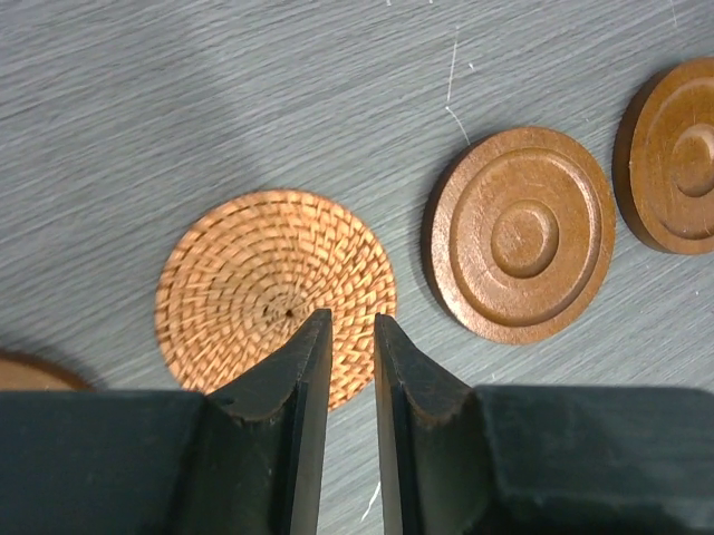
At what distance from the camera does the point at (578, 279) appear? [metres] It's roughly 0.232 m from the lens.
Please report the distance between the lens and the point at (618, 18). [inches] Roughly 9.0 in.
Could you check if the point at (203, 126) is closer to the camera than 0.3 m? yes
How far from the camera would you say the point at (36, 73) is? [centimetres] Depth: 16.0 cm.
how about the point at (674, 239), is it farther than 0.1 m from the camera yes
